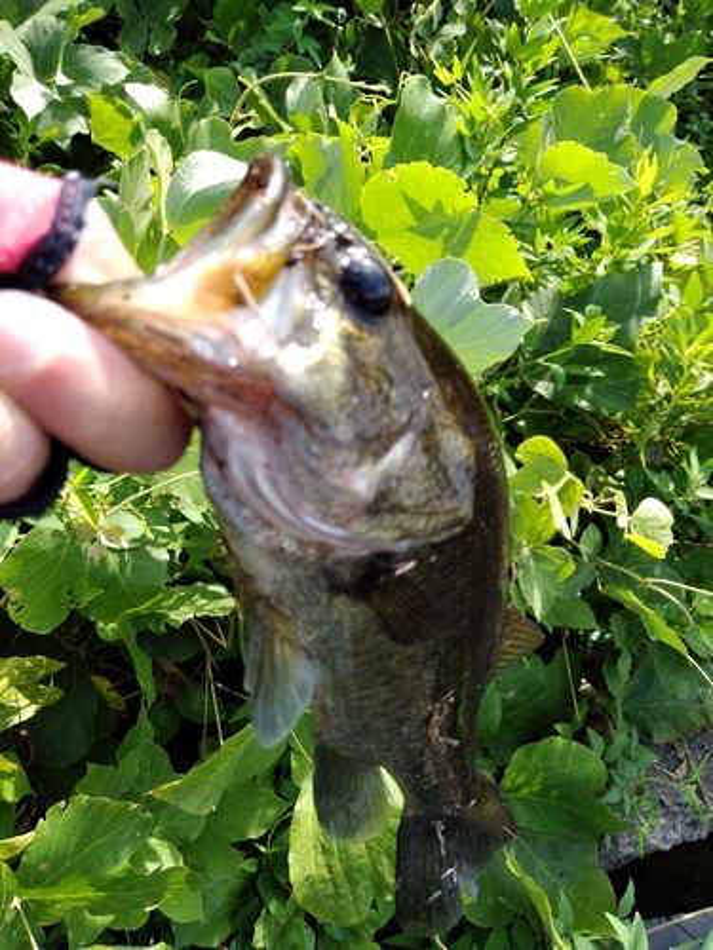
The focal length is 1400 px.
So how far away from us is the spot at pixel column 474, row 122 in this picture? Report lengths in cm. 67.8 centimeters
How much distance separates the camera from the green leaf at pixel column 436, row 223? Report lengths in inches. 24.1 inches
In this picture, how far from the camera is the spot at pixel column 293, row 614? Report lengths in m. 0.448 meters
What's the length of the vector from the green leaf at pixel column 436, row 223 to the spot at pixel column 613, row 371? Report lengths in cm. 17.9 centimeters
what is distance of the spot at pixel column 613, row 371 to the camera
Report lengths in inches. 29.4 inches
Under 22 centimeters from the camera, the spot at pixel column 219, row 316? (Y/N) N
